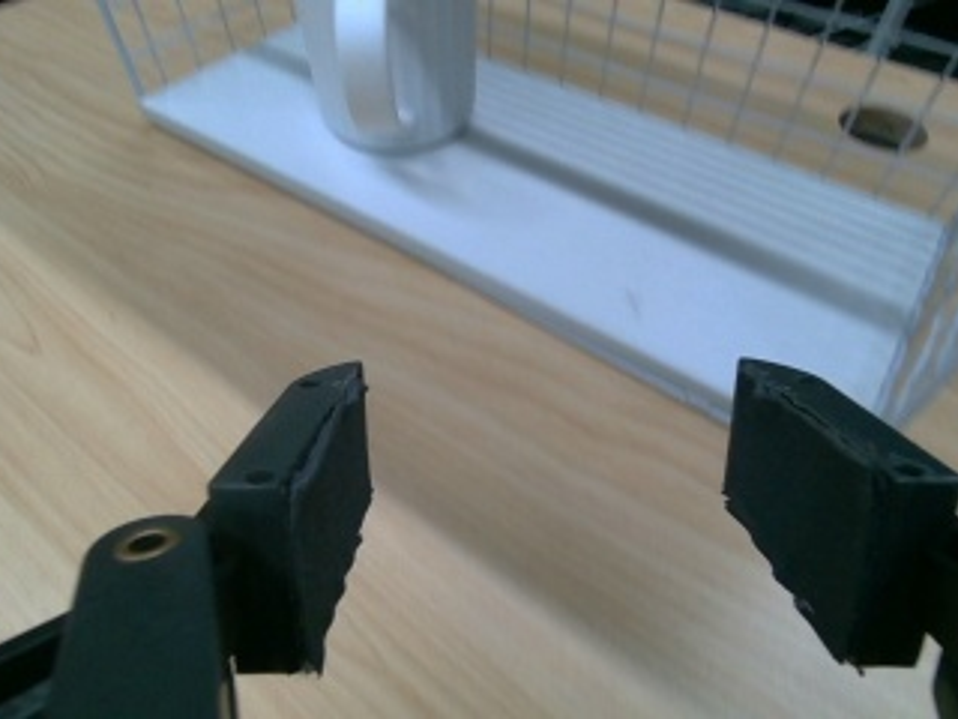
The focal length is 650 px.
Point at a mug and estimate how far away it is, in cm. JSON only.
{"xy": [387, 70], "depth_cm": 24.7}
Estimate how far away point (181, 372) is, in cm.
25.9
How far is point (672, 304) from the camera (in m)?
0.269
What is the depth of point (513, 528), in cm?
22.1
